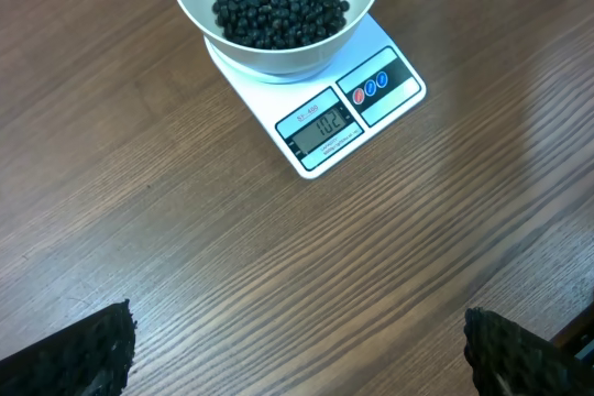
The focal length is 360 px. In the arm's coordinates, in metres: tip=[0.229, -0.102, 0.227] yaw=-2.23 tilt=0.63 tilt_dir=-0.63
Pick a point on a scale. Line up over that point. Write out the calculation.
Scale: pixel (318, 124)
Where the gripper would land: (311, 281)
Offset right in the picture ≈ 0.005 m
Offset up in the picture ≈ 0.144 m
Picture right, in the arm's axes = (cos(yaw), sin(yaw)) = (cos(-2.23), sin(-2.23)) = (-0.612, -0.790)
Picture up, in the arm's axes = (-sin(yaw), cos(yaw)) = (0.790, -0.612)
Move = offset right * picture right + offset up * picture up = 0.005 * (-0.612, -0.790) + 0.144 * (0.790, -0.612) = (0.111, -0.092) m
Goal = tip + move = (0.229, -0.102) + (0.111, -0.092) = (0.340, -0.194) m
Length of the move = sqrt(0.111^2 + (-0.092)^2) = 0.144 m
Lined up before the move (within 0.02 m)? 0.144 >= 0.02, so no
